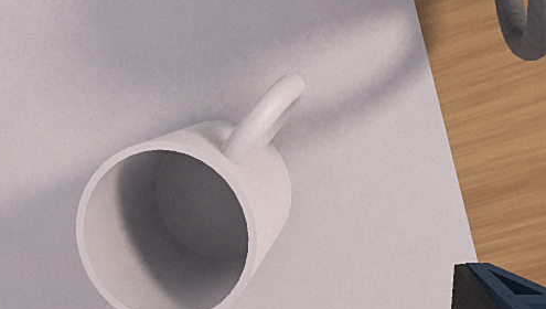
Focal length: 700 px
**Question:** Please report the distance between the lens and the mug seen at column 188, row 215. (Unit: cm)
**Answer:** 33.6

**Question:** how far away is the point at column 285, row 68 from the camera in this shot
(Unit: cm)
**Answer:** 32.3

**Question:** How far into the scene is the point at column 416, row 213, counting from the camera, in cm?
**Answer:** 32.2

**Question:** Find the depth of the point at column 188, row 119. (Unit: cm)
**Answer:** 33.4

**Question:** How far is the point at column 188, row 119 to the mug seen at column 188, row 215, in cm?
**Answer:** 4.6

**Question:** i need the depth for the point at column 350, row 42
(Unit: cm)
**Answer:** 31.7

